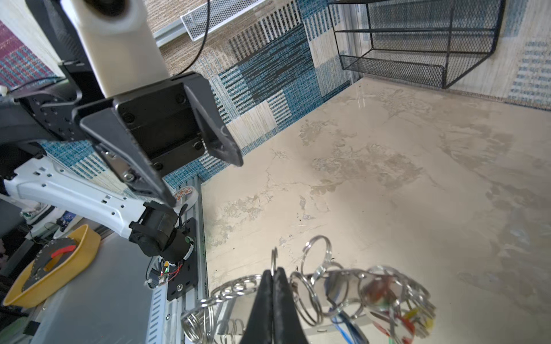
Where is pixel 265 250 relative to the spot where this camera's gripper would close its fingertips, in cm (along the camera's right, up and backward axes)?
(-1.3, -10.5, -30.6)

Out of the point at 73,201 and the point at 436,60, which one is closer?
the point at 73,201

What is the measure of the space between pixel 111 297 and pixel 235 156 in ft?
1.977

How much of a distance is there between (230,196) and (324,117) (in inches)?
15.10

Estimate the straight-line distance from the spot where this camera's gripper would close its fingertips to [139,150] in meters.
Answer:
0.106

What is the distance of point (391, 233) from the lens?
0.322 meters

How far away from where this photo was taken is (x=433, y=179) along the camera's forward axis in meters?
0.352

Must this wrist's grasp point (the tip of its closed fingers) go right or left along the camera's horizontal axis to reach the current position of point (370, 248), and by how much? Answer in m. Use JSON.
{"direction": "right", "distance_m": 0.163}

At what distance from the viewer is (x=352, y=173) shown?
0.439 metres

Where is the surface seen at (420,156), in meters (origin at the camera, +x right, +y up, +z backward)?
(0.302, 0.026, -0.397)

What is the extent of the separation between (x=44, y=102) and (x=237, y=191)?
410 millimetres

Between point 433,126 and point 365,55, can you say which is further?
point 365,55

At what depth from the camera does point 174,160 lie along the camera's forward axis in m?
0.181

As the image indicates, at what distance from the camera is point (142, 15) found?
117 millimetres

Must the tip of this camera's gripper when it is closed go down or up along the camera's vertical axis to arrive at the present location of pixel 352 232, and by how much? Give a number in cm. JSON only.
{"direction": "down", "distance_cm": 5.6}

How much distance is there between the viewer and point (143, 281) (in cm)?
48.2

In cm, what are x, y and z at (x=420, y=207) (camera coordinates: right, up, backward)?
(25.2, -6.0, -33.0)

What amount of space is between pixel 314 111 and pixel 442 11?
375 mm

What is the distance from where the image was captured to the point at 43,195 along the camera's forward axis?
1.091 feet

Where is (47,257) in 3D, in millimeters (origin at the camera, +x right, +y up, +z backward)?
(-745, -273, -642)

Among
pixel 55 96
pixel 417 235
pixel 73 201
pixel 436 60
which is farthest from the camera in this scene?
pixel 436 60

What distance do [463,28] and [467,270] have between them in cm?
44.5

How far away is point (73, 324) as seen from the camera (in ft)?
1.574

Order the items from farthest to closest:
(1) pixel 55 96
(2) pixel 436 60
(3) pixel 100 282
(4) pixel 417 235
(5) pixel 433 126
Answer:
(3) pixel 100 282
(2) pixel 436 60
(5) pixel 433 126
(4) pixel 417 235
(1) pixel 55 96

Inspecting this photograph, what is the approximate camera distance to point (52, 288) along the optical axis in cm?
58.9

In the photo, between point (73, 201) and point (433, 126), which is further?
point (433, 126)

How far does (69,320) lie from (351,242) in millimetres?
717
